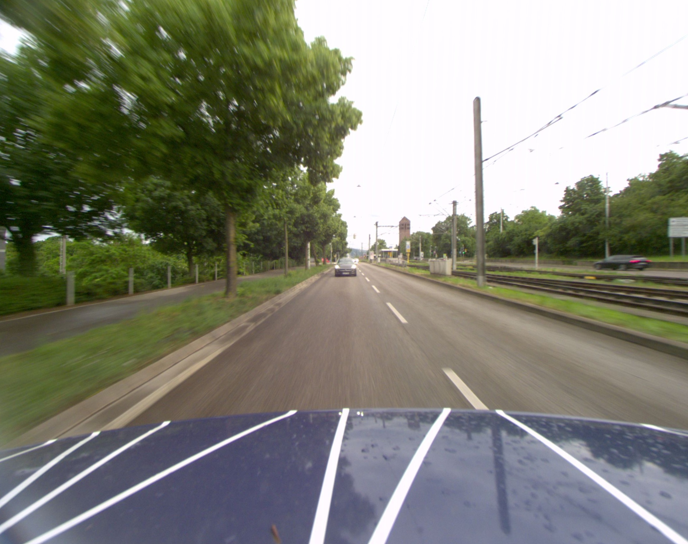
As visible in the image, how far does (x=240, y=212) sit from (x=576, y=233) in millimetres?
45841

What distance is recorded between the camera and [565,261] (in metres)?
39.2

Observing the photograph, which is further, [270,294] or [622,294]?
[622,294]

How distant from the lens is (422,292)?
13.3 m

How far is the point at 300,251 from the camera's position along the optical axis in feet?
166

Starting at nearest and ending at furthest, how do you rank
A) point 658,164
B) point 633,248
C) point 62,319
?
point 62,319 → point 633,248 → point 658,164

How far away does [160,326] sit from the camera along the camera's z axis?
6924 mm

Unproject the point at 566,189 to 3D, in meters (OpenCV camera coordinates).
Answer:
(38.51, -14.28, 50.88)

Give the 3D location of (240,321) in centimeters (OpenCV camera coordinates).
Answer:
(-240, 115, 702)

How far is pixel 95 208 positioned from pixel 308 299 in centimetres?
868

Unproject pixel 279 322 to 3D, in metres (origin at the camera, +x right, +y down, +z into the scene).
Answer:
(-1.67, 1.31, 7.82)

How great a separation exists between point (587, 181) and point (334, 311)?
59.7 m

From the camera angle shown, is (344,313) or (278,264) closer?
(344,313)

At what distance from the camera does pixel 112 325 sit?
742 cm

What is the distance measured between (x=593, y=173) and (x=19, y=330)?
2579 inches

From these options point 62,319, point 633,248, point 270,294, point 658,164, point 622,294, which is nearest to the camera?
point 62,319

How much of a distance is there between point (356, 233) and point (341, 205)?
69.7 feet

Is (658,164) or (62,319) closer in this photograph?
(62,319)

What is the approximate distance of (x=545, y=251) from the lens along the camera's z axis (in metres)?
47.0

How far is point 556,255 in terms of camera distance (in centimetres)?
4401

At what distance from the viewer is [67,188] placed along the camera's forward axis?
8688 mm

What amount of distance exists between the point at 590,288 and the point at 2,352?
18.3 m

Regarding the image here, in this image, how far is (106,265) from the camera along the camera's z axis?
34.3 metres
